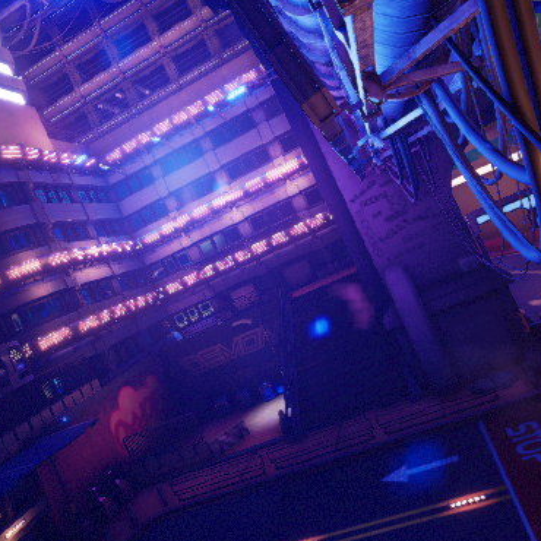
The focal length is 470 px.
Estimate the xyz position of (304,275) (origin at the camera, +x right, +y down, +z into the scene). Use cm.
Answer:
(274, 32, 3806)

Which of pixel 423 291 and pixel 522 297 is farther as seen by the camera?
pixel 522 297

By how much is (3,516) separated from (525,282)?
111ft

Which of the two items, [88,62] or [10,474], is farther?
[88,62]

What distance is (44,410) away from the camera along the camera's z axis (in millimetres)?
25223

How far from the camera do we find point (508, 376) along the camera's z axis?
2071 cm

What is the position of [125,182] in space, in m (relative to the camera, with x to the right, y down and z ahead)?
(-12.77, -7.82, 40.38)

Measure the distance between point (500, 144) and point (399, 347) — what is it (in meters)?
18.8

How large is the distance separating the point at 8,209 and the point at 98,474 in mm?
16941

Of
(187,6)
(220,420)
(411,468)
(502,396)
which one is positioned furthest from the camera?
(187,6)

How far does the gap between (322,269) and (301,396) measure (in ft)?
42.4

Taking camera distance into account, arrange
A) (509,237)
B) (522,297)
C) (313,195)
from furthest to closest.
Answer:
1. (313,195)
2. (522,297)
3. (509,237)

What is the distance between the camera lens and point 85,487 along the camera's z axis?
2541 cm

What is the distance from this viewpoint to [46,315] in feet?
97.8

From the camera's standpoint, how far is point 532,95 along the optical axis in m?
4.22

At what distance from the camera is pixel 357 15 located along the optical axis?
3.80m

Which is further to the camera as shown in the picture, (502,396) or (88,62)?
(88,62)

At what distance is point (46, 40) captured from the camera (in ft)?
159

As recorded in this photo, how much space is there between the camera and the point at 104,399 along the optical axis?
29.3 m

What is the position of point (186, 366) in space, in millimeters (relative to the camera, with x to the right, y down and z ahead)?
(-6460, 7220, 36043)

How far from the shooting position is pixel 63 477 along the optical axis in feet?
80.0

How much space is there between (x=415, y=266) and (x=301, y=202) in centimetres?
1581

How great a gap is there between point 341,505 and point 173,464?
43.7 ft
